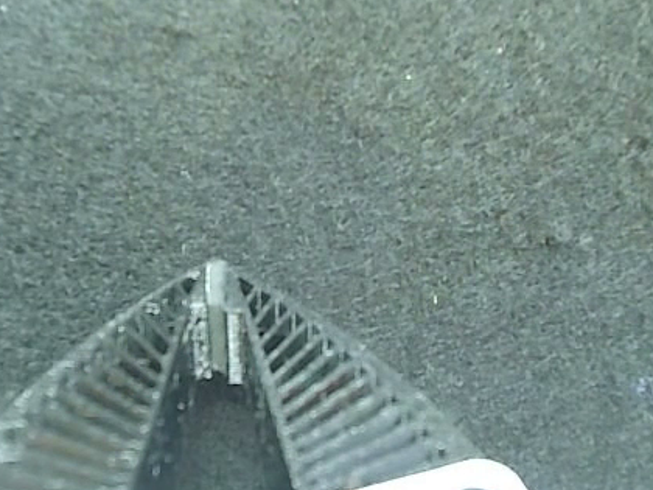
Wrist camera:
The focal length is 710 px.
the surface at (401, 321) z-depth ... 5 in.
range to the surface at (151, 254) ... 5 in.
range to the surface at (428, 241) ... 5 in.
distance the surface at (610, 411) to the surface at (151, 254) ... 4 in.
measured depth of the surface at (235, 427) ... 5 in.
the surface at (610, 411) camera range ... 6 in.
